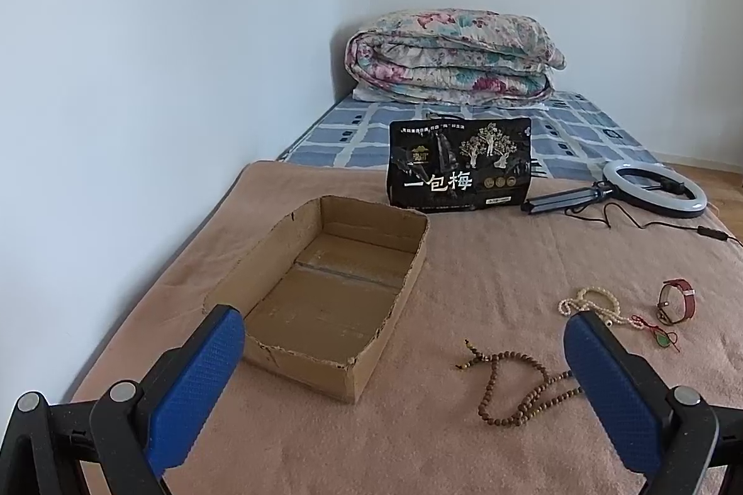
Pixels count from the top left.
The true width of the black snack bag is 14.9 cm.
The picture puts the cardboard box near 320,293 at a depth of 44.1 cm.
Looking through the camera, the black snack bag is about 60.3 cm away.
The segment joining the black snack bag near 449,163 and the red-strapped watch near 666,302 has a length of 38.5 cm.
